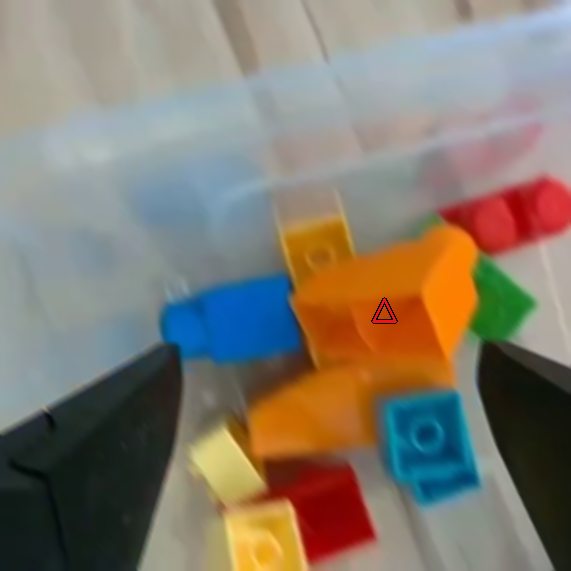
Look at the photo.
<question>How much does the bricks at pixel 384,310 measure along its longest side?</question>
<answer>about 0.07 metres</answer>
